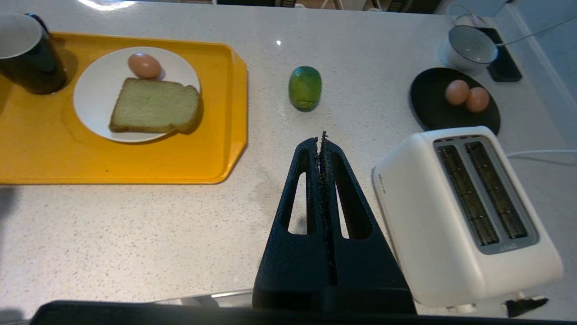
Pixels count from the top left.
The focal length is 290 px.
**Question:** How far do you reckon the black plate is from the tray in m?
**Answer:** 0.586

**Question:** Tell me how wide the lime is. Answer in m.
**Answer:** 0.060

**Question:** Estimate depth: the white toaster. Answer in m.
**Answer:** 0.340

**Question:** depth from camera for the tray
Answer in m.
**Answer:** 0.464

